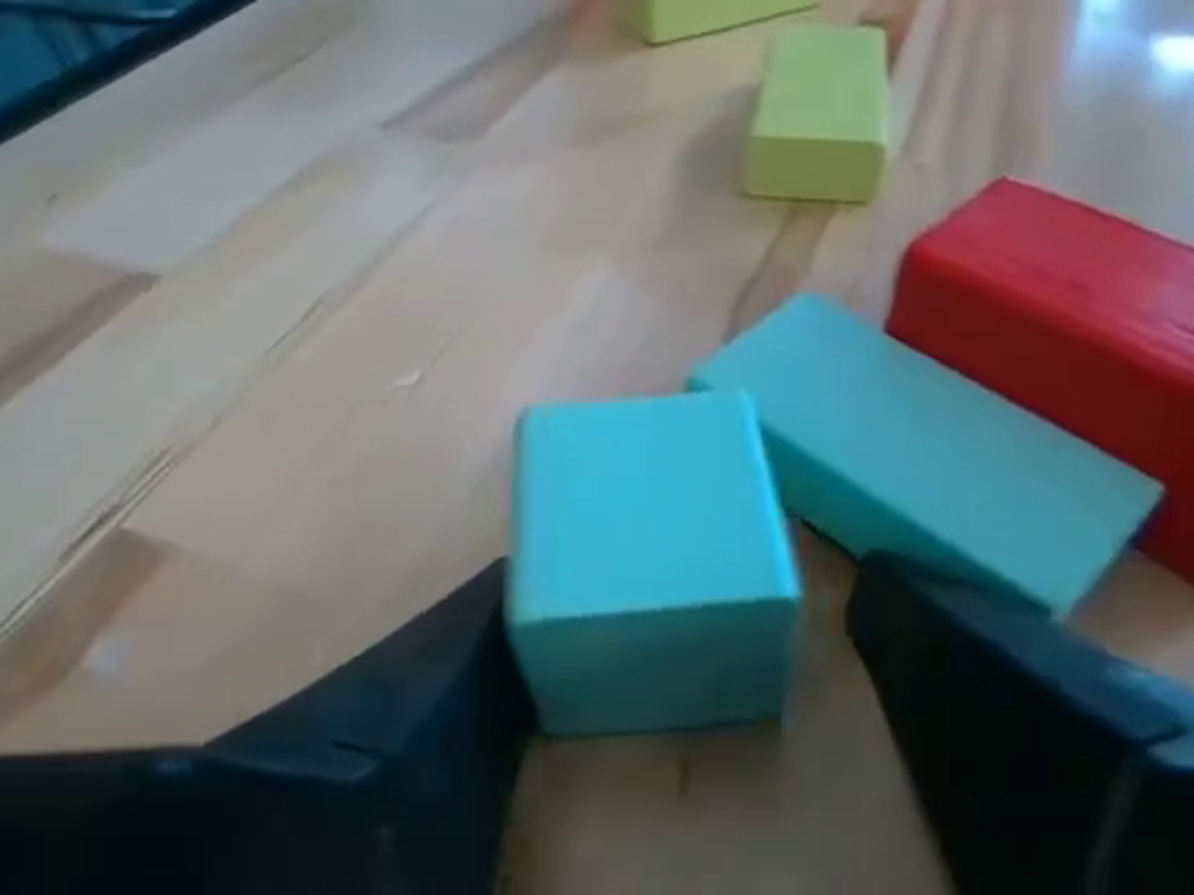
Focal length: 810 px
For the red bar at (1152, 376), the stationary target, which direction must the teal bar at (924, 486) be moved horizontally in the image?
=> Right.
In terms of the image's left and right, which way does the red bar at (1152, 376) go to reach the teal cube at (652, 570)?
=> Left.
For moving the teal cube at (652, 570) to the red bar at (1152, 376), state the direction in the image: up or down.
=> Up.
